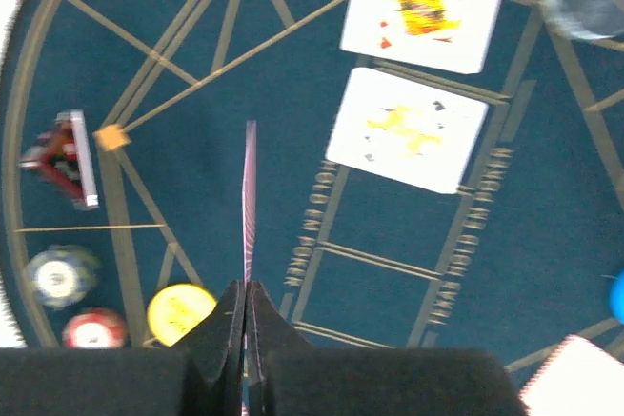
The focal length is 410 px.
the lead card at (408, 126) breadth (m)	0.065
the lead card at (408, 126) length estimate (m)	0.093
lens-to-lead card at (408, 126) distance (m)	0.275
